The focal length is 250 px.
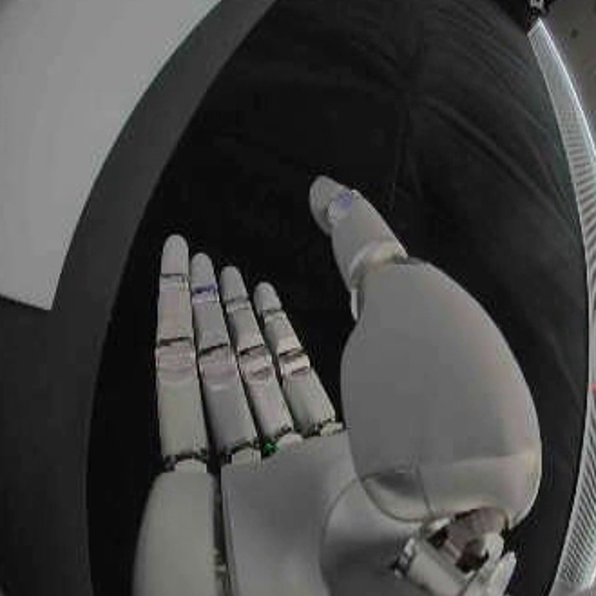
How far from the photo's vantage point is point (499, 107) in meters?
0.825

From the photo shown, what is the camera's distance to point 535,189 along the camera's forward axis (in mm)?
756

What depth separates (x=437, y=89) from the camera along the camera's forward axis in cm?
77.9

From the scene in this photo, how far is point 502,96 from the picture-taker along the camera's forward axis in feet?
2.801

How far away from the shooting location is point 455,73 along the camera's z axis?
821 millimetres

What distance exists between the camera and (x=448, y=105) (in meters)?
0.769

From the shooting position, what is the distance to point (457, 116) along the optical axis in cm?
76.5

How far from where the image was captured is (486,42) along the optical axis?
3.111 ft

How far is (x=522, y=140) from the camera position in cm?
80.8
